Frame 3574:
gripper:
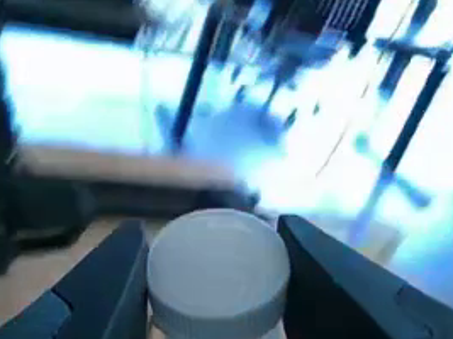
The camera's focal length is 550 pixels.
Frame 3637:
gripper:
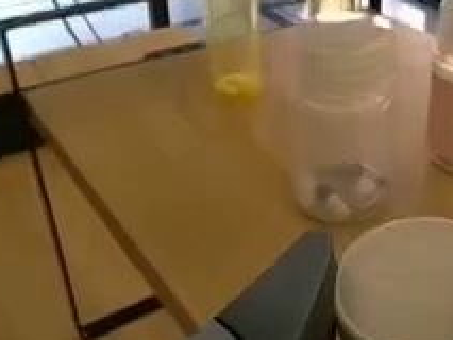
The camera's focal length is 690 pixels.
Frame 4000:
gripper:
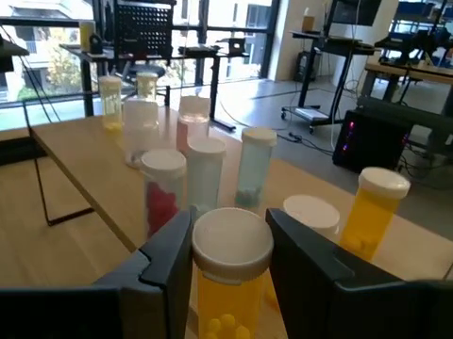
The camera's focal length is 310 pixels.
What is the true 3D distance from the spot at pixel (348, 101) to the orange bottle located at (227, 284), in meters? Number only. 4.01
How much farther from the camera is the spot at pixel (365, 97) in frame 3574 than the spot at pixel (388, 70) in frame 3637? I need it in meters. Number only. 3.87
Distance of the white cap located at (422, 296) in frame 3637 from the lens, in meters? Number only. 0.09
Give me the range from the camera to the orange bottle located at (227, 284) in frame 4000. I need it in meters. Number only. 0.09
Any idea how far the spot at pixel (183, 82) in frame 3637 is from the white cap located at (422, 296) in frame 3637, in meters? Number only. 0.24
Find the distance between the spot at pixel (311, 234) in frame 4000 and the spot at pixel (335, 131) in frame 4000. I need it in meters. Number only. 3.59
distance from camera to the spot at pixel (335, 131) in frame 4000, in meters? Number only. 3.46
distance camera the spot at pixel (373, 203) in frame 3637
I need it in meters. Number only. 0.23
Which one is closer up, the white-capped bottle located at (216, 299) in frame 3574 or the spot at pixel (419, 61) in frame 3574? white-capped bottle located at (216, 299) in frame 3574
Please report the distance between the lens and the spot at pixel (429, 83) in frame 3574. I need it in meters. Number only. 3.17
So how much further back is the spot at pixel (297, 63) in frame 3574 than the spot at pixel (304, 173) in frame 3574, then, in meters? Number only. 0.85
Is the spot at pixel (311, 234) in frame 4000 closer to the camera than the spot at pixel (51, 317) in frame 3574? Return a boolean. false
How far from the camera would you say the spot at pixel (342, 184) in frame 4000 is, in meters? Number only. 2.41
